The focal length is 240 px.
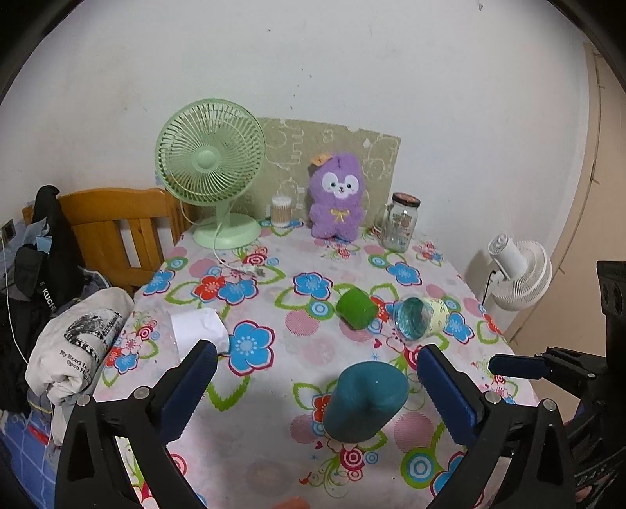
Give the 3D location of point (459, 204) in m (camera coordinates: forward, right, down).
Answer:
(0.682, 0.485, -0.227)

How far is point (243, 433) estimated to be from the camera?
0.714 ft

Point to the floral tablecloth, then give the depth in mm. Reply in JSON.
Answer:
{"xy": [274, 411], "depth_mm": 247}

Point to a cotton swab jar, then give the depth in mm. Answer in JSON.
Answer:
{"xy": [283, 212], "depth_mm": 613}

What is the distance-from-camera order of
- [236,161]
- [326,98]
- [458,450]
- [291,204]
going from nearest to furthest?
[458,450] → [236,161] → [326,98] → [291,204]

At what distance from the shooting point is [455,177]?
62.5 cm

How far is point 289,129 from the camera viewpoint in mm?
528

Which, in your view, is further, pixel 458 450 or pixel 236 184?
pixel 236 184

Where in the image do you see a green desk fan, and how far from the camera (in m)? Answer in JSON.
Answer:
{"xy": [211, 172], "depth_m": 0.378}

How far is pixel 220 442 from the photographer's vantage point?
0.202m

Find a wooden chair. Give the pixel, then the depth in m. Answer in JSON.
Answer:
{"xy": [114, 231], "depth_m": 0.587}

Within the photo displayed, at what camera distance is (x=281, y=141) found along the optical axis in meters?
0.547

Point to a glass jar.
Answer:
[401,221]

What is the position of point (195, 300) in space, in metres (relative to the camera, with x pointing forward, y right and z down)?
(0.376, -0.206, 0.049)

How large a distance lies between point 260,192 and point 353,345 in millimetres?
476

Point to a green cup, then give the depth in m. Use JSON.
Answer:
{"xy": [356, 311], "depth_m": 0.347}

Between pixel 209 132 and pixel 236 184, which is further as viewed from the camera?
pixel 236 184

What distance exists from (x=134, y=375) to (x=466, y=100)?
0.989 m

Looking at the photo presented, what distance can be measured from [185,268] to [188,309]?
0.406 ft

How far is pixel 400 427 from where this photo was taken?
0.778 feet

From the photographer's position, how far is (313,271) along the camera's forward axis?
1.598 ft

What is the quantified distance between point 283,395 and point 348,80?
0.670 meters

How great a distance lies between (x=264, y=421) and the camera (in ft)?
0.769
